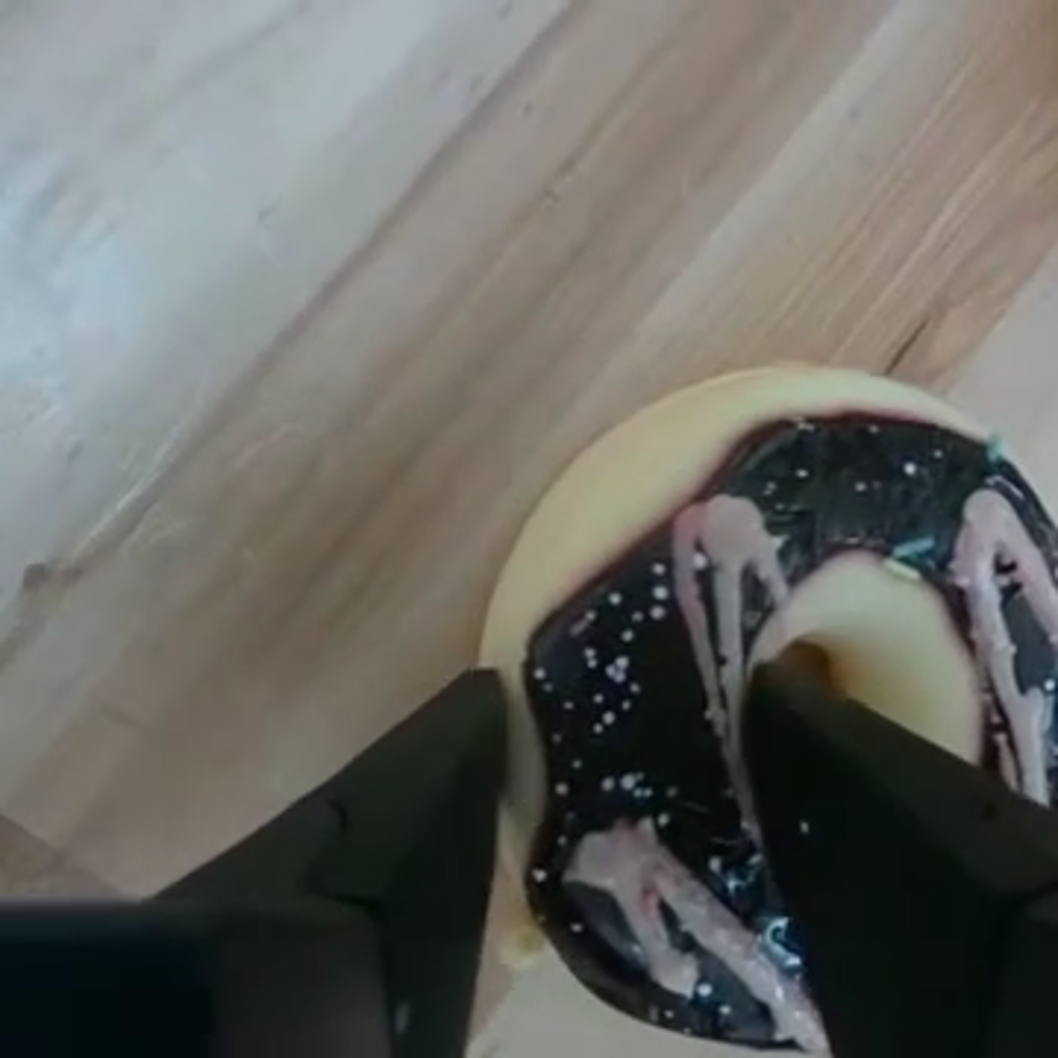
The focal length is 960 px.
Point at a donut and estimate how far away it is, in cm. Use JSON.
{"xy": [797, 518], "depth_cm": 10.4}
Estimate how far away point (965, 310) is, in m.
0.14
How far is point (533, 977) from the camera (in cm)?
12.8
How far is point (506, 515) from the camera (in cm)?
12.4
